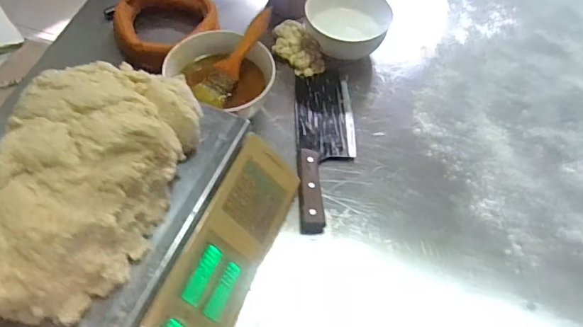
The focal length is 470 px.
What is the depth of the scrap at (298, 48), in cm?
75.8
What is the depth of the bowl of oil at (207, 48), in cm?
67.1
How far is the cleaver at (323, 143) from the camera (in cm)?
66.6
